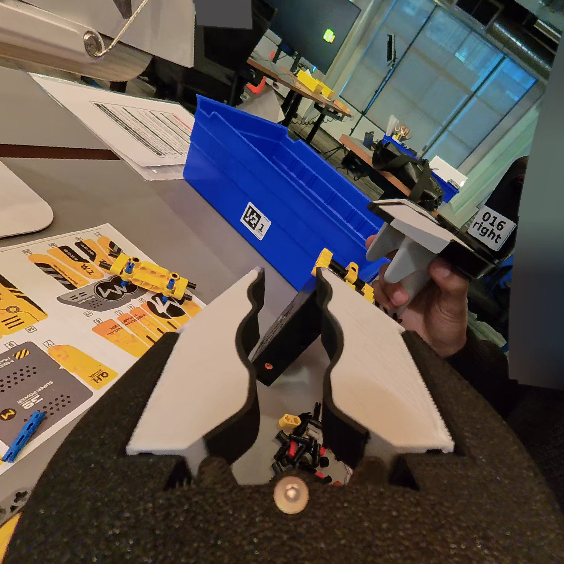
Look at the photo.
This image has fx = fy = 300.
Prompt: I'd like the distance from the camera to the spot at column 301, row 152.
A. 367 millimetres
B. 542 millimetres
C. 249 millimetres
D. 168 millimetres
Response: B

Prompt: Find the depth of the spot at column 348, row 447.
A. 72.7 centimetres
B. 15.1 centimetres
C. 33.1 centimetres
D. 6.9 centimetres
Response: D

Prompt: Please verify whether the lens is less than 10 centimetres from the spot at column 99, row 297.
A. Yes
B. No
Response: B

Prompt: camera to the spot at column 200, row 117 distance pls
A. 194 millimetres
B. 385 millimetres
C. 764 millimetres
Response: B

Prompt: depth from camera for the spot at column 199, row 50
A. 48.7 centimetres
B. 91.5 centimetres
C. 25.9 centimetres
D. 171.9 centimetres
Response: D

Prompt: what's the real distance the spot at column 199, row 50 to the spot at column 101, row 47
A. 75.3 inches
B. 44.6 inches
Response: A

